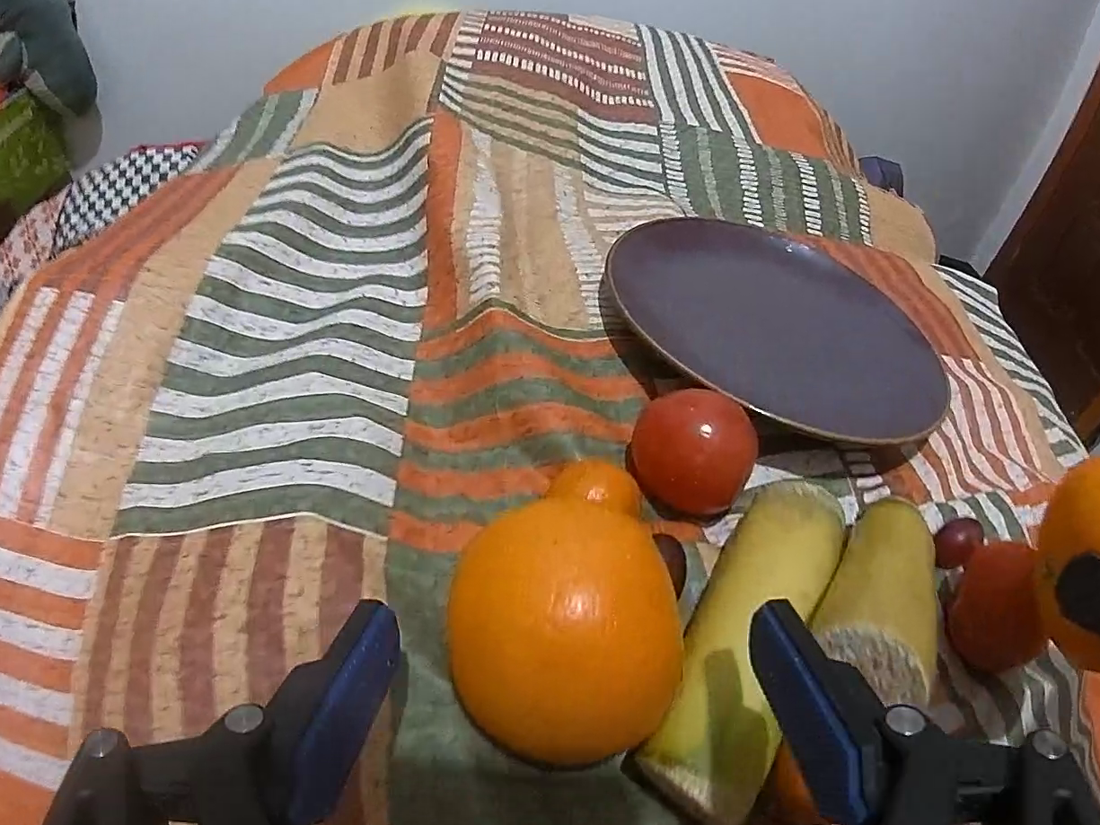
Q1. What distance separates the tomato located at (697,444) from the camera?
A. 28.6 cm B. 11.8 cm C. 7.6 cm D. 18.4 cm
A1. D

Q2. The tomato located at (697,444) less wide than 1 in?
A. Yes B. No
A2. B

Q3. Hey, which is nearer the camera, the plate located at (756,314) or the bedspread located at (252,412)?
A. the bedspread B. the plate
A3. A

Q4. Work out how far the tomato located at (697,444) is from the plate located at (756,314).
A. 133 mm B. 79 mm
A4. A

